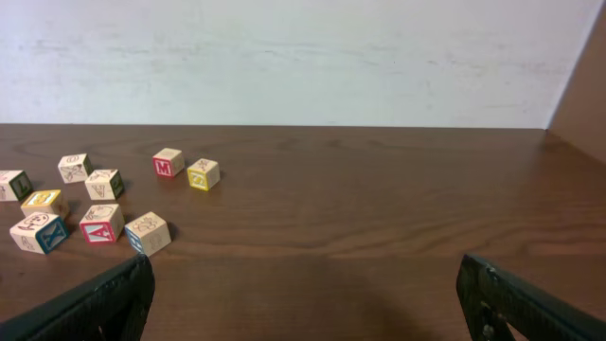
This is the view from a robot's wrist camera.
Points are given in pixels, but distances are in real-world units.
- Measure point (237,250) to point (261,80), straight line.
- ~0.339 meters
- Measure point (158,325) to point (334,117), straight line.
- ~0.463 meters
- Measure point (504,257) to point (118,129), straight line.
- ~0.632 meters
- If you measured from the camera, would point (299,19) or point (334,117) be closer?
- point (299,19)
